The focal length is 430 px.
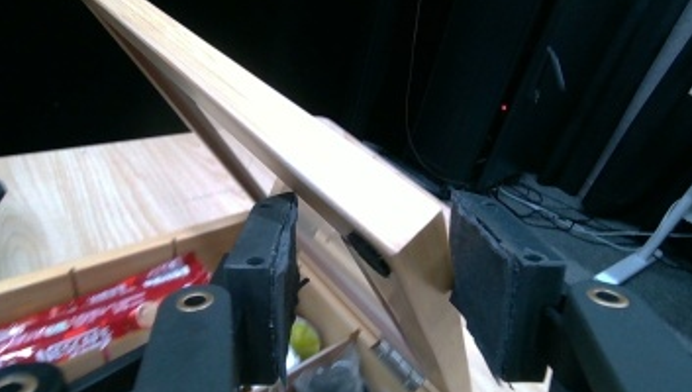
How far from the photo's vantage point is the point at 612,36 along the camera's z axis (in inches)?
70.57

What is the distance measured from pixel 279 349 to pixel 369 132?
5.703ft

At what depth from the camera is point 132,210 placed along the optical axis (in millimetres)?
447

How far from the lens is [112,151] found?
531 mm

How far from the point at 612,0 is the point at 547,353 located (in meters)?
1.984

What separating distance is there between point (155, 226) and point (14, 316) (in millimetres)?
177

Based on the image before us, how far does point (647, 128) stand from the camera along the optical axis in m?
1.785

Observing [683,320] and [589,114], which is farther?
[589,114]

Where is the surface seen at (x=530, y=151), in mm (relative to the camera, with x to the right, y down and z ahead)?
(858, -206, 2002)

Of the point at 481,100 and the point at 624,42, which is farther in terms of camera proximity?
the point at 624,42

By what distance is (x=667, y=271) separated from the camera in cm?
175.8

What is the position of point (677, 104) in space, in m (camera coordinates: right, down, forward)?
(1.323, -0.365, 1.719)

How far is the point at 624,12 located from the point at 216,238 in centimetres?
201.1

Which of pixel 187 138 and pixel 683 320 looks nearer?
pixel 187 138

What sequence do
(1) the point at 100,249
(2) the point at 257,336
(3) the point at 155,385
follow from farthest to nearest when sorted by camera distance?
(1) the point at 100,249
(2) the point at 257,336
(3) the point at 155,385

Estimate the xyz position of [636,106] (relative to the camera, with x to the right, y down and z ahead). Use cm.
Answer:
(123.4, -38.0, 182.8)

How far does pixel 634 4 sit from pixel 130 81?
1893mm

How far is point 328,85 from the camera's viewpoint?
161.5 cm

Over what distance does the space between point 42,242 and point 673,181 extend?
2195 mm

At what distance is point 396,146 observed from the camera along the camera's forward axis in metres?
1.846

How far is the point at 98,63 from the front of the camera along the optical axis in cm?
118.0

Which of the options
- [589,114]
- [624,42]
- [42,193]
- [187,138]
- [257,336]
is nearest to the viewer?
[257,336]

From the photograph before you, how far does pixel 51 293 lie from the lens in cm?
27.4
